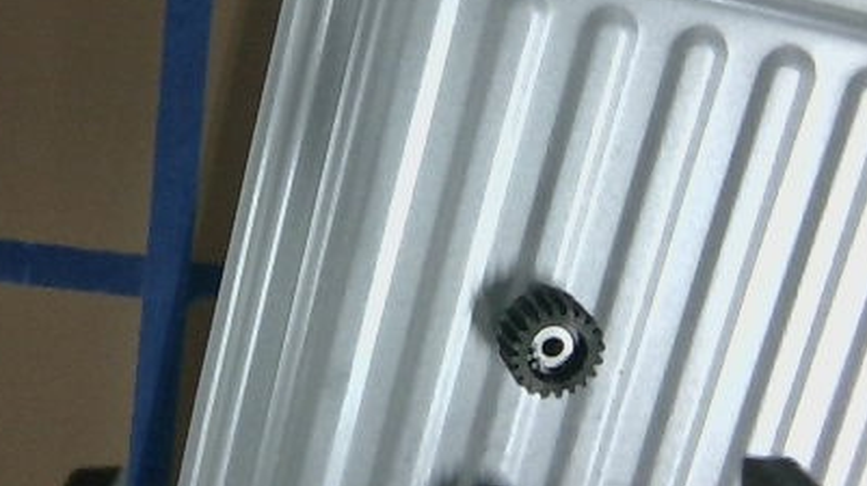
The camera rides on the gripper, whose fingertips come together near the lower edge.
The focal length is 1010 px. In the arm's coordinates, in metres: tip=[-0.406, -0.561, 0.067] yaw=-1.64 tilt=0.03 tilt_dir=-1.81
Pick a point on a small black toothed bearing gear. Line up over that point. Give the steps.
Small black toothed bearing gear: pixel (548, 333)
Where the gripper would land: (395, 342)
Error right in the image ≈ 0.033 m
Error up in the image ≈ 0.004 m
Image right, in the arm's axes = (cos(yaw), sin(yaw)) = (cos(-1.64), sin(-1.64)) = (-0.069, -0.998)
Image up, in the arm's axes = (-sin(yaw), cos(yaw)) = (0.998, -0.069)
Move = error right × image right + error up × image up = 0.033 × (-0.069, -0.998) + 0.004 × (0.998, -0.069) = (0.002, -0.033) m
Target = tip + move = (-0.406, -0.561) + (0.002, -0.033) = (-0.404, -0.594) m
Length of the move = √(0.002² + (-0.033)²) = 0.033 m
Lined up already (within 0.02 m)? 0.033 ≥ 0.02, so no
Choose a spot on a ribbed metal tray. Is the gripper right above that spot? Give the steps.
Ribbed metal tray: pixel (734, 122)
Where the gripper would land: (395, 342)
Error right in the image ≈ 0.076 m
Error up in the image ≈ 0.048 m
Image right, in the arm's axes = (cos(yaw), sin(yaw)) = (cos(-1.64), sin(-1.64)) = (-0.069, -0.998)
Image up, in the arm's axes = (-sin(yaw), cos(yaw)) = (0.998, -0.069)
Move = error right × image right + error up × image up = 0.076 × (-0.069, -0.998) + 0.048 × (0.998, -0.069) = (0.043, -0.079) m
Target = tip + move = (-0.406, -0.561) + (0.043, -0.079) = (-0.363, -0.640) m
Length of the move = √(0.043² + (-0.079)²) = 0.090 m
Lined up (within 0.02 m)? 0.090 ≥ 0.02, so no
